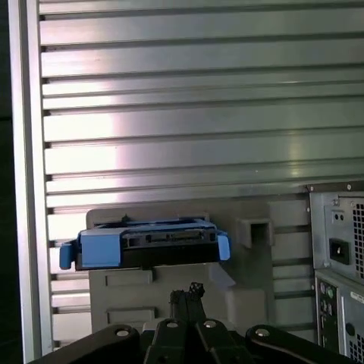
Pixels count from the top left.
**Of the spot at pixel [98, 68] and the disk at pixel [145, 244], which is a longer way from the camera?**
The spot at pixel [98, 68].

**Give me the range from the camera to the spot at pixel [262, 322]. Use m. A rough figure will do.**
0.22 m.

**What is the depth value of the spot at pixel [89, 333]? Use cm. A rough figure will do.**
35 cm.

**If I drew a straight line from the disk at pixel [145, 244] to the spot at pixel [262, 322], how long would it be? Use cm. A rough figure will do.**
10 cm.

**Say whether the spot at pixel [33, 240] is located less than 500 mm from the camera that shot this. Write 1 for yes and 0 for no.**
1

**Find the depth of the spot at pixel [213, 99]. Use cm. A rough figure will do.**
37 cm.

